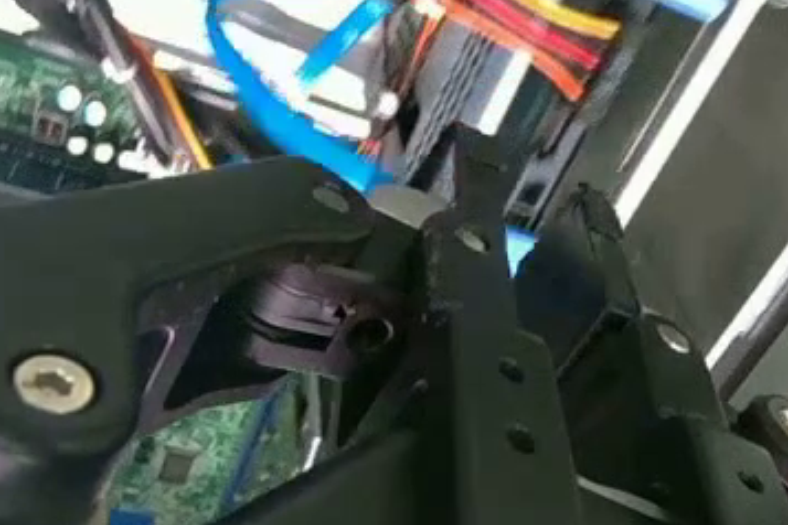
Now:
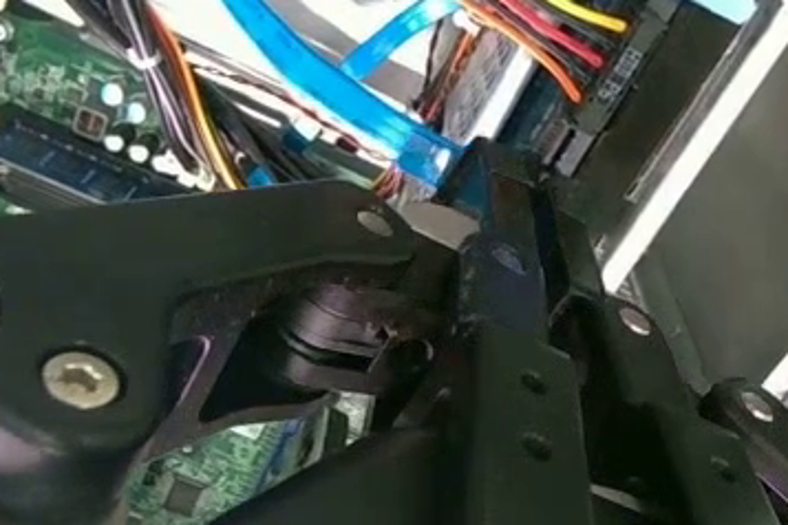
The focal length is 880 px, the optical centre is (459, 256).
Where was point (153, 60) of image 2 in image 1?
[130, 72]
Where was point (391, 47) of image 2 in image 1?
[359, 32]
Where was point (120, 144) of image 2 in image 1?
[83, 146]
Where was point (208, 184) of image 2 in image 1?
[171, 174]
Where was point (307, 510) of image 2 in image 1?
on the gripper
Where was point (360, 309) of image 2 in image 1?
moved
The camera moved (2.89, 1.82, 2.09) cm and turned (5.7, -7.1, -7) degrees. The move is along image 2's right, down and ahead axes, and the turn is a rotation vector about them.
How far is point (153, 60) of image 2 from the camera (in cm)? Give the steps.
In image 1: (130, 72)
Lens distortion: small
Corrected for the turn = (130, 72) rotated by (-5.7, 7.1, 7) degrees = (272, 137)
Disparity in x = 272 - 153 = 119 px
Pixels from centre = 272 - 459 = -187 px
Depth = (focal length · move right - pixels from centre · move ahead) / disparity = (880 · 2.89 - (-187) · 2.09) / 119 = (2543.2 - (-390.83)) / 119 = 2934.03 / 119 = 24.7 cm
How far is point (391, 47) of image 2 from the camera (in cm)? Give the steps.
In image 1: (359, 32)
Lens distortion: small
Corrected for the turn = (359, 32) rotated by (-5.7, 7.1, 7) degrees = (491, 120)
Disparity in x = 491 - 391 = 100 px
Pixels from centre = 491 - 459 = 32 px
Depth = (focal length · move right - pixels from centre · move ahead) / disparity = (880 · 2.89 - 32 · 2.09) / 100 = (2543.2 - 66.88) / 100 = 2476.32 / 100 = 24.8 cm
